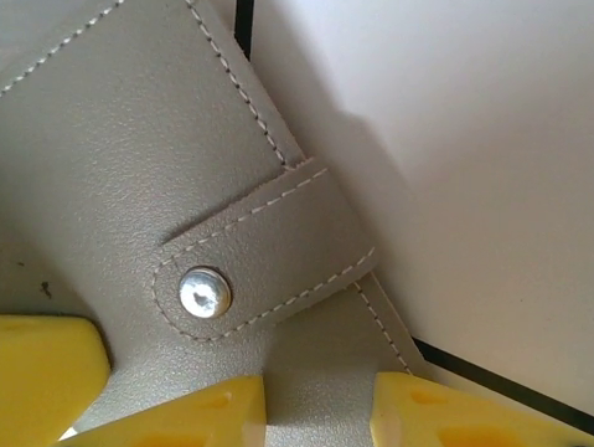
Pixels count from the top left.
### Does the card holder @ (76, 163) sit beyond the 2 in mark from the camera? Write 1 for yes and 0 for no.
1

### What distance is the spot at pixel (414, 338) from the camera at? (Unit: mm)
95

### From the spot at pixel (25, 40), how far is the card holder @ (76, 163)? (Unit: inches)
2.1

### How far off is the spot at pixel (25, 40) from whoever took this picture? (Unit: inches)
4.8

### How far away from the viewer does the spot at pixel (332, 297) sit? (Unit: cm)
8.9

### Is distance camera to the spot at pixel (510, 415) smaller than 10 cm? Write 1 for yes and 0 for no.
1

